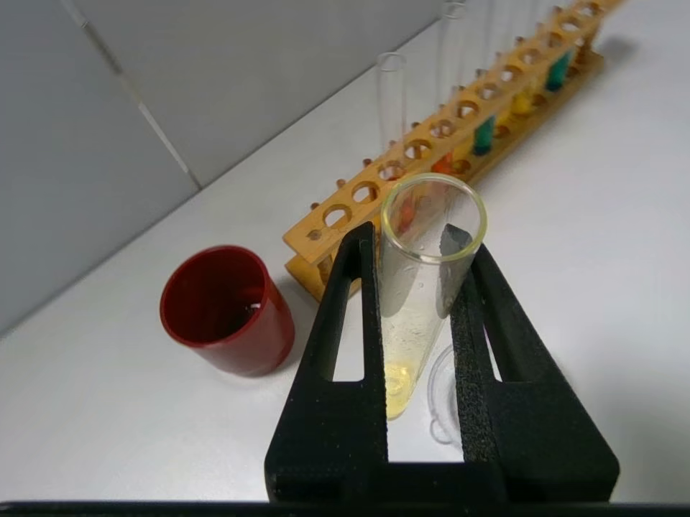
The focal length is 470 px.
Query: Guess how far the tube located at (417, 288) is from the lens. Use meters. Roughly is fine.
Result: The tube located at (417, 288) sits about 0.11 meters away.
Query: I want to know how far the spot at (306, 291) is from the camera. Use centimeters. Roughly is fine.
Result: Its depth is about 43 centimeters.
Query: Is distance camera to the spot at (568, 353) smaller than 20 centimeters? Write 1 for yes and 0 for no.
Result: 0
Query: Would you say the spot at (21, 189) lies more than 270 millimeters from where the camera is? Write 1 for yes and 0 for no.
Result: 1
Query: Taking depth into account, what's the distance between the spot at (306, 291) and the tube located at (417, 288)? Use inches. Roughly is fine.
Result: Best guess: 13 inches.
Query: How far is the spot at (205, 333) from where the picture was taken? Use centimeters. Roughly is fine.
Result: Roughly 38 centimeters from the viewpoint.
